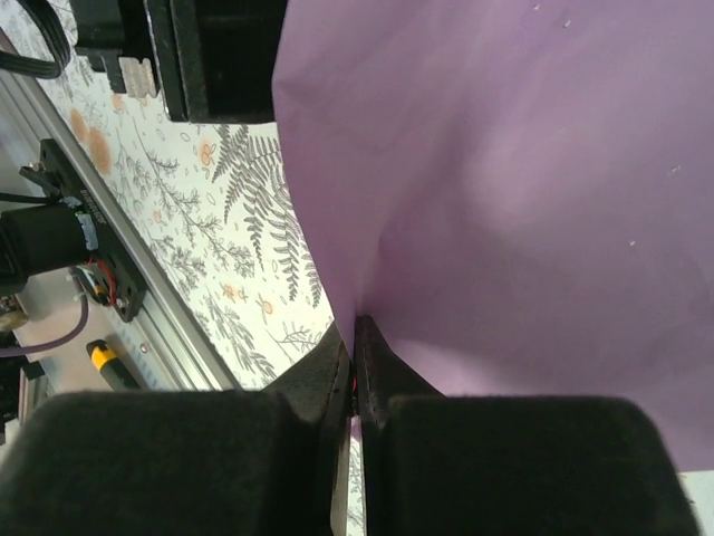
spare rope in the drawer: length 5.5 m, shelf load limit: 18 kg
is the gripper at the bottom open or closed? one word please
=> closed
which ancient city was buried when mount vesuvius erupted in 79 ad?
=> pompeii was buried by the eruption, along with nearby towns like herculaneum.
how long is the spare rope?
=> 5.5 m
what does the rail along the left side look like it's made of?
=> silver-coloured metal, probably aluminium
Depth reading at the point at <308, 79>? In inches, please. Leave out the unit.
=> 4.8
How far back from the lens is the point at <128, 19>? In inches, please. Leave out the unit.
=> 4.1
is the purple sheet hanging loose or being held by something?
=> it's being held at its edge between the gripper's fingertips.
distance camera the spot at <513, 189>
In inches, please. Leave out the unit.
=> 6.2
